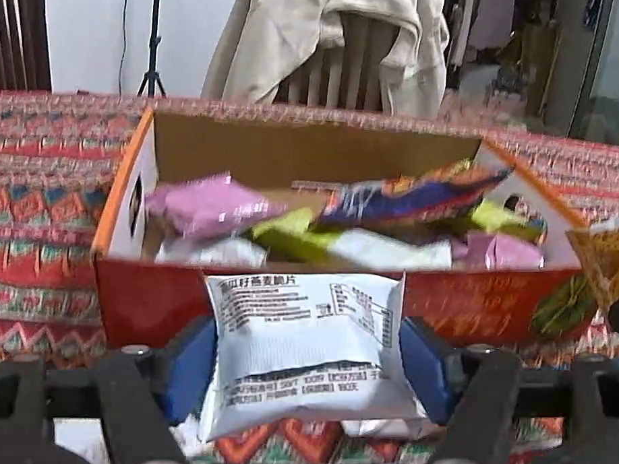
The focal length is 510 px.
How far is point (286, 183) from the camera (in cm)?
47.5
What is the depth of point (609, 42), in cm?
222.1
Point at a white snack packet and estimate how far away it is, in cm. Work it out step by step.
Location: (306, 346)
Endpoints: (295, 274), (310, 420)
Span in pixels = √((310 - 295)² + (420 - 274)²) = 147 px
Real span ≈ 4.2 cm
Distance = focal length × real span / span in pixels = 510 × 4.2 / 147 = 14.6 cm
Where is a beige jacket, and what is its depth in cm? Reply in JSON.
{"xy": [290, 3], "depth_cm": 115.0}
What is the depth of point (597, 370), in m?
0.084
